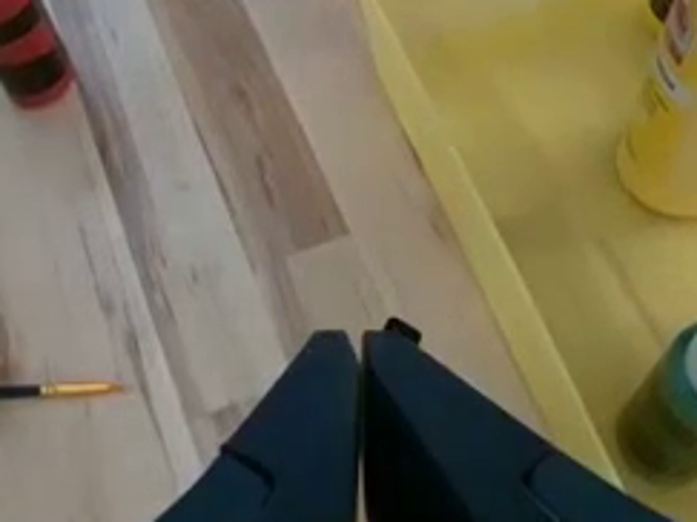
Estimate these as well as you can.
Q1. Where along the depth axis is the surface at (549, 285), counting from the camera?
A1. The surface at (549, 285) is at a depth of 37.4 centimetres.

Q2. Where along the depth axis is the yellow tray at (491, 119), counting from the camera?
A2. The yellow tray at (491, 119) is at a depth of 40.8 centimetres.

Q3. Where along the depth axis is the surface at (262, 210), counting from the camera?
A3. The surface at (262, 210) is at a depth of 39.2 centimetres.

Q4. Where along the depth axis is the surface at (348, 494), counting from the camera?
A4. The surface at (348, 494) is at a depth of 6.7 centimetres.

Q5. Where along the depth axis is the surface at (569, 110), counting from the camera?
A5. The surface at (569, 110) is at a depth of 40.7 centimetres.

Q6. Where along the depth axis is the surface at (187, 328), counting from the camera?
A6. The surface at (187, 328) is at a depth of 37.1 centimetres.

